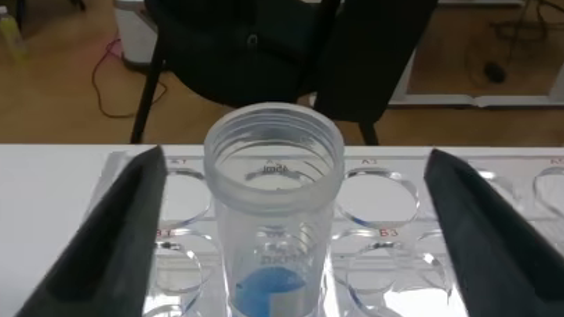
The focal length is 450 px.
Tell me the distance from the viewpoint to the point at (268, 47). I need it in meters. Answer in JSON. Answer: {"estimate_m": 0.768}
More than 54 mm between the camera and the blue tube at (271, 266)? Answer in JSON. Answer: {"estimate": true}
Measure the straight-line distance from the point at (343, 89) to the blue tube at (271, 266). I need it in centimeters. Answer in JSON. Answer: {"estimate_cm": 74.0}
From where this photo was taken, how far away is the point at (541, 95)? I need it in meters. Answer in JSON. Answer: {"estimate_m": 1.709}
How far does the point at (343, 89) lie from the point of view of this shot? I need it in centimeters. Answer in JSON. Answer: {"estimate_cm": 81.9}
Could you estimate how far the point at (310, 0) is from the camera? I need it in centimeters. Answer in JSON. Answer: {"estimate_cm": 237.4}
